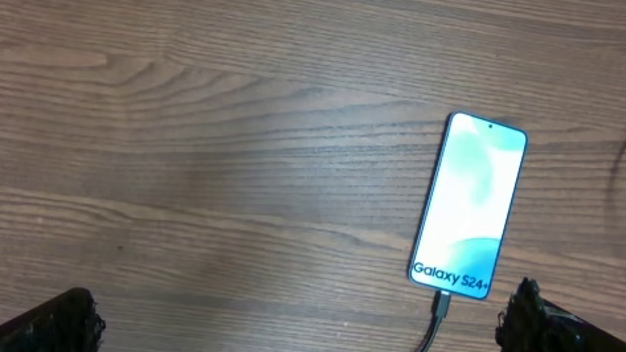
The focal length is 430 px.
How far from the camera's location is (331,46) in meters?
0.382

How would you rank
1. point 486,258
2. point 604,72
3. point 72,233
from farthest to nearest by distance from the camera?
1. point 604,72
2. point 486,258
3. point 72,233

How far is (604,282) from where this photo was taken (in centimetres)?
40.6

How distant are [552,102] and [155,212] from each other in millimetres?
375

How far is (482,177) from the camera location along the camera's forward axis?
0.386 metres

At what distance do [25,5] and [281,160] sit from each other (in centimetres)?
25.4

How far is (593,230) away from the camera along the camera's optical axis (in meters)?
0.405

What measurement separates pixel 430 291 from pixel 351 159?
138 millimetres

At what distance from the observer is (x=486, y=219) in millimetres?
385

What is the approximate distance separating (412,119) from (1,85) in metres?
0.353

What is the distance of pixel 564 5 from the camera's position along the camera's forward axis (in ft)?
1.332

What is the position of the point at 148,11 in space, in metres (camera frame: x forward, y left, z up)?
(0.365, 0.142, 0.143)

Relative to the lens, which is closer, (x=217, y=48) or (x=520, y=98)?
(x=217, y=48)

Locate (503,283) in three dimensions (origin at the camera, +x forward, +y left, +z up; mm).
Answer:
(395, -174, -98)

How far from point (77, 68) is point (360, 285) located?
1.006 ft

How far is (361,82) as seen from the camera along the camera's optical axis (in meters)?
0.384

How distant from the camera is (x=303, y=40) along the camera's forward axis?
0.379 meters

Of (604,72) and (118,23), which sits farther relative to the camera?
(604,72)

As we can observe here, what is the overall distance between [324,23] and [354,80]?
0.188 ft

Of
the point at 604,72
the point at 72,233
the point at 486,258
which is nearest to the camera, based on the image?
the point at 72,233

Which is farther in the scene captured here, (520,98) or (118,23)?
(520,98)

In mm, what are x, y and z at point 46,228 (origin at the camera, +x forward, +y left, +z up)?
(354, 221, -43)

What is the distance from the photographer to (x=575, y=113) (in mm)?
405
